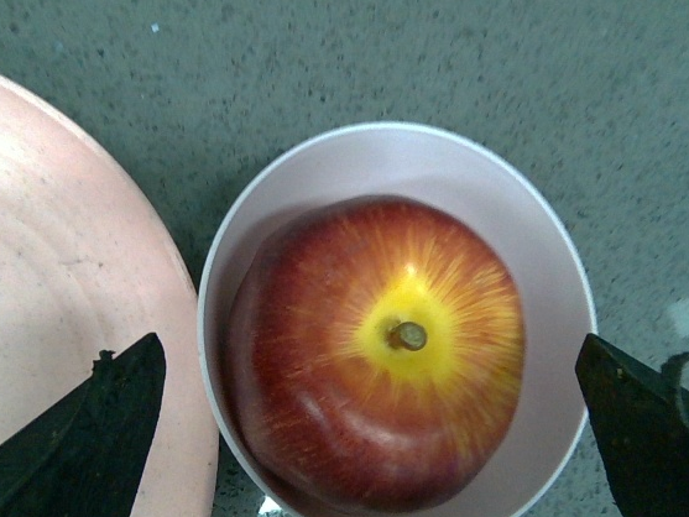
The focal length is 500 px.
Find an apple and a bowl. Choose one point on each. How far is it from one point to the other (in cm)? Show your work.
Apple: at (374, 363), depth: about 10.5 cm
Bowl: at (428, 165), depth: about 14.6 cm
Offset in the image plane: about 5.4 cm
Depth offset = 14.6 - 10.5 = 4.1 cm
Total distance = sqrt(offset in the image plane^2 + depth offset^2) = sqrt(5.4^2 + 4.1^2) = 6.8 cm
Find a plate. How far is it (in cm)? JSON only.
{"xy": [55, 266], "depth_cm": 15.1}
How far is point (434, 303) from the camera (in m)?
0.112
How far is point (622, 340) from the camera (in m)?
0.209
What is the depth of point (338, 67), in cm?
20.4
